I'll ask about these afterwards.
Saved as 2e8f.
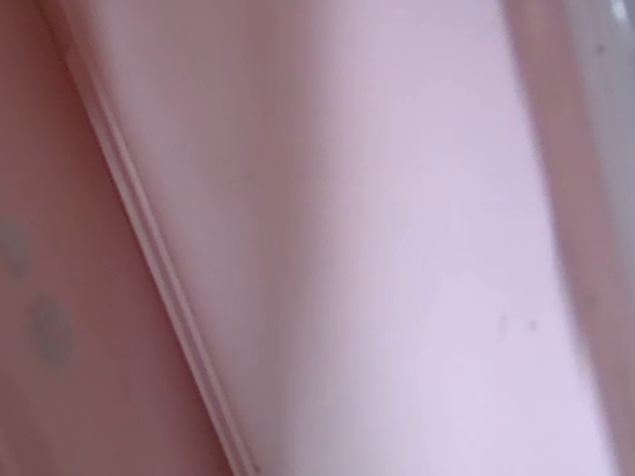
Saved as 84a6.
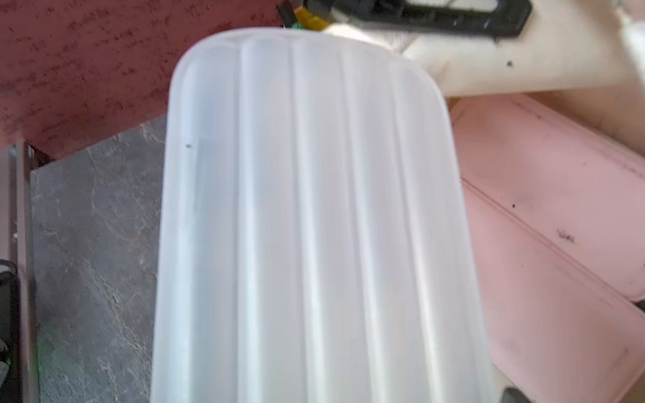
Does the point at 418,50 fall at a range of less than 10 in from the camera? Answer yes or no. yes
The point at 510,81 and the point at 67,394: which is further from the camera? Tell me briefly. the point at 67,394
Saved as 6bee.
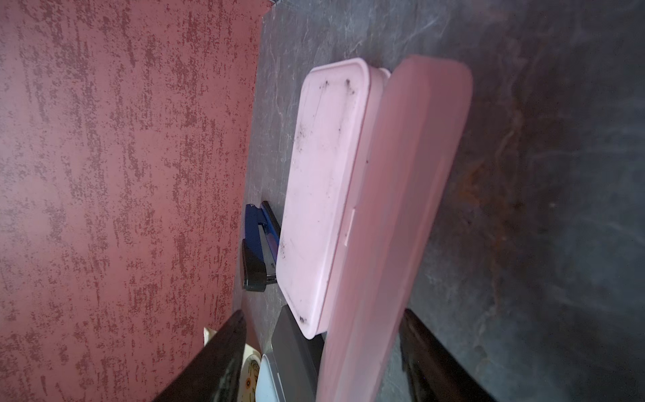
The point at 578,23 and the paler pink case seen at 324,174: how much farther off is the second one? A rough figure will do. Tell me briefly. 3 in behind.
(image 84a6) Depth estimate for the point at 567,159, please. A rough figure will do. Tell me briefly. 12 in, roughly.
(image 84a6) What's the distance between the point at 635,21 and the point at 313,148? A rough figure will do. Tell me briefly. Best guess: 4 in.
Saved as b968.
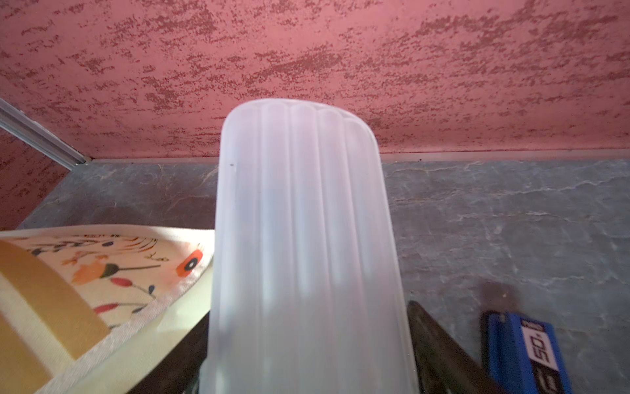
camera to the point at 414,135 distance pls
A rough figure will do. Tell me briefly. It's roughly 11 in from the lens.
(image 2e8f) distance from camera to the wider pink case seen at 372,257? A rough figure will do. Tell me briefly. Estimated at 4 in.
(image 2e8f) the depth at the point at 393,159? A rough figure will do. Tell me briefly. Estimated at 4 in.
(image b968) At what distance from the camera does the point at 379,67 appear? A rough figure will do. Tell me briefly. Close to 9 in.
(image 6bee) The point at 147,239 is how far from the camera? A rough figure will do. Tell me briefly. Looks like 19 in.
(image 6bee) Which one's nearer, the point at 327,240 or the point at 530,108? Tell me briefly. Going with the point at 530,108.
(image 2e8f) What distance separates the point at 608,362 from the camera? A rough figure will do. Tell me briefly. It's roughly 5 in from the lens.
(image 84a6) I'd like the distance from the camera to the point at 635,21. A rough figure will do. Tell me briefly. 4 in or so.
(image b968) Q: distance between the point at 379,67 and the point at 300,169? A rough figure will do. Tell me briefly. Roughly 8 in in a straight line.
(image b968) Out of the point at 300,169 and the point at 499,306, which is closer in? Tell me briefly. That's the point at 300,169.
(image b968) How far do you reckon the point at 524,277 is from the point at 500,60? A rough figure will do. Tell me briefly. The distance is about 7 in.
